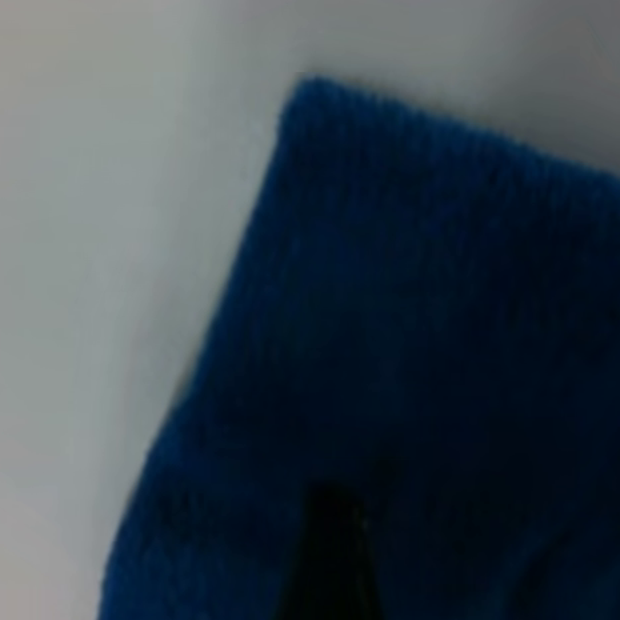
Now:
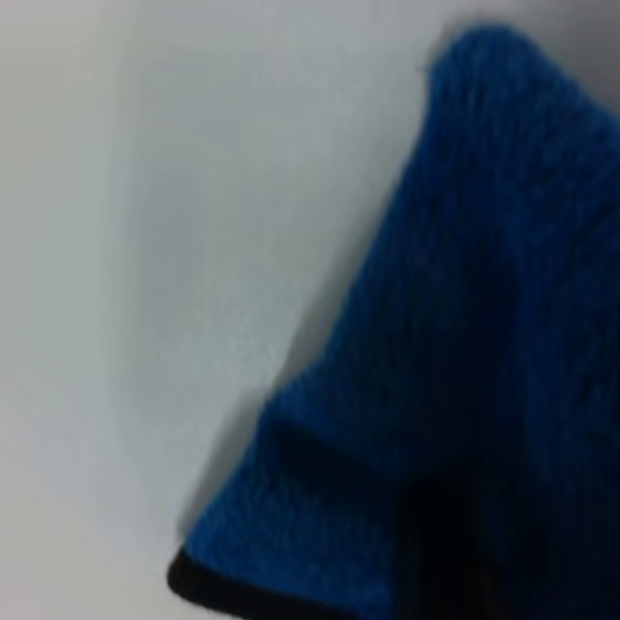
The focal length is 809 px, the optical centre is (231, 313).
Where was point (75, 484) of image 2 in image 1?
[55, 298]
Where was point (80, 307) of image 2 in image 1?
[109, 88]
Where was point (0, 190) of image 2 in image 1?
out of view
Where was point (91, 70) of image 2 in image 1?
out of view
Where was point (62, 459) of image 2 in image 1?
[48, 265]
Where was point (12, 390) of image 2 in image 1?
[15, 173]
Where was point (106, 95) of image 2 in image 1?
out of view
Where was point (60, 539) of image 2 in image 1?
[23, 364]
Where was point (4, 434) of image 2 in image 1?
out of view
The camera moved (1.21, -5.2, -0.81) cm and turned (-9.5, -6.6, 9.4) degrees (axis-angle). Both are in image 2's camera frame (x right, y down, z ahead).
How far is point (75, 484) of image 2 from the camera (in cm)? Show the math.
Match in image 1: (55, 298)
Lens distortion: small
Without the rotation = (55, 298) rotated by (9.5, 6.6, -9.4) degrees = (138, 186)
Shift in y = 186 - 484 = -298 px
Pixels from centre = 186 - 313 = -127 px
Depth = (focal length × move down - pixels from centre × move ahead) / shift = (809 × (-5.2) - (-127) × (-0.81)) / (-298) = (-4206.8 - 102.87) / (-298) = -4309.67 / (-298) = 14.5 cm
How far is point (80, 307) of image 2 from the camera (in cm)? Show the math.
Match in image 1: (109, 88)
Lens distortion: small
Without the rotation = (109, 88) rotated by (9.5, 6.6, -9.4) degrees = (150, -43)
Shift in y = -43 - 307 = -350 px
Pixels from centre = -43 - 313 = -356 px
Depth = (focal length × move down - pixels from centre × move ahead) / shift = (809 × (-5.2) - (-356) × (-0.81)) / (-350) = (-4206.8 - 288.36) / (-350) = -4495.16 / (-350) = 12.8 cm
